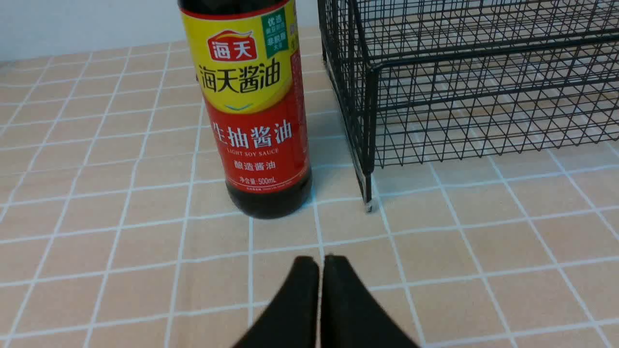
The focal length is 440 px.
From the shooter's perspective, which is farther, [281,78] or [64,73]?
[64,73]

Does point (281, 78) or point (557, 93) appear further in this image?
point (557, 93)

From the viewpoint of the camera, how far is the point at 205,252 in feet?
1.03

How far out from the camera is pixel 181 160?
1.280 ft

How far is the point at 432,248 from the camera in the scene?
30.4cm

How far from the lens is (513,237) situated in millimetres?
308

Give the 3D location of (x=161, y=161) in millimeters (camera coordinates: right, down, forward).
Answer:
(-134, -16, 390)

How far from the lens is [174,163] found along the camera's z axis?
38.7 cm

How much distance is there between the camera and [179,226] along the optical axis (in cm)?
33.2

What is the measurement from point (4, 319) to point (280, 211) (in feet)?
0.63

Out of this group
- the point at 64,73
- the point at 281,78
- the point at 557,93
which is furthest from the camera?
the point at 64,73

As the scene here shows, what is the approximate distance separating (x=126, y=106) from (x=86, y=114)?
0.04 meters

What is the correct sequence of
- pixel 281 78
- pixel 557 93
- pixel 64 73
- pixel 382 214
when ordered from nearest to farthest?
pixel 281 78, pixel 382 214, pixel 557 93, pixel 64 73

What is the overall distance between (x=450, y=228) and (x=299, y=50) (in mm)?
165

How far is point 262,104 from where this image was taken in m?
0.26

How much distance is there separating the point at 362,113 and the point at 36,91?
15.69 inches

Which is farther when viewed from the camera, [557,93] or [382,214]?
[557,93]

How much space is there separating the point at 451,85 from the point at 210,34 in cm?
29.3

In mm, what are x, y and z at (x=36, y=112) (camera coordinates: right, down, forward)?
(-286, -70, 457)

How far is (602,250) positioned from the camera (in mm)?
296

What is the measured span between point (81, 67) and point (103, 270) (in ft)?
1.05

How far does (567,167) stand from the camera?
1.166 feet

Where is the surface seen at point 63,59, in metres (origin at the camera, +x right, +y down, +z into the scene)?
(-0.304, -0.147, 0.538)
